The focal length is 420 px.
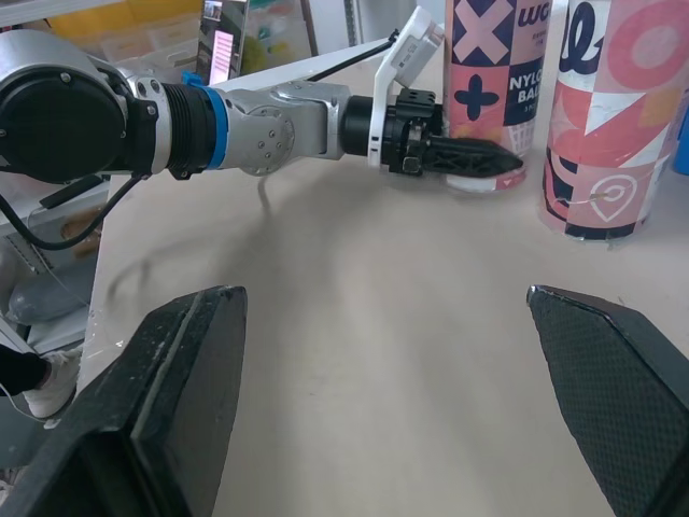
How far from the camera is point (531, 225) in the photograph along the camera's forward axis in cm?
29.0

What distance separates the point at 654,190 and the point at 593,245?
0.04 m

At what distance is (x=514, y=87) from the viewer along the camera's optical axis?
275 millimetres

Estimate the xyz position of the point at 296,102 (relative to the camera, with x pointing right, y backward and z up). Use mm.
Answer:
(-37, -319, 121)

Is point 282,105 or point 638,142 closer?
point 638,142

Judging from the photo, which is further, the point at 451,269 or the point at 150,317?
the point at 451,269

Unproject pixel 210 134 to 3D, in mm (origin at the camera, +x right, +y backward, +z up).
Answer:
(-92, -286, 87)

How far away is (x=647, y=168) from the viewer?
0.23 m

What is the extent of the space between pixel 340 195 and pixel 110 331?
0.20 m

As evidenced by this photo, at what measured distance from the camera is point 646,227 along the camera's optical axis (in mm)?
270

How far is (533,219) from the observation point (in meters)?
0.29

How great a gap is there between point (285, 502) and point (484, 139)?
0.26 m

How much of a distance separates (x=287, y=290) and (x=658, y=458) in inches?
9.04

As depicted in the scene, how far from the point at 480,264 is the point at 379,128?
12.8 cm

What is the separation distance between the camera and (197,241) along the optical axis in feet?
1.10

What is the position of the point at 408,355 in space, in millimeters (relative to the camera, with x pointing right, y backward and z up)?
(33, -220, -50)

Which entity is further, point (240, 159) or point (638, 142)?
point (240, 159)

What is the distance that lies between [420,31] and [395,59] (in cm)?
2.4

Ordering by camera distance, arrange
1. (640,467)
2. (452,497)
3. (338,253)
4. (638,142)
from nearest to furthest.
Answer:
(640,467) < (452,497) < (638,142) < (338,253)

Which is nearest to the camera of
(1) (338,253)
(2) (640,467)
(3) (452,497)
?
(2) (640,467)

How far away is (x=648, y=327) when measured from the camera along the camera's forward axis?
0.07 meters

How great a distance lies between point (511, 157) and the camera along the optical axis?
30.1 cm

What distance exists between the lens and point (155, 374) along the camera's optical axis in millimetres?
61
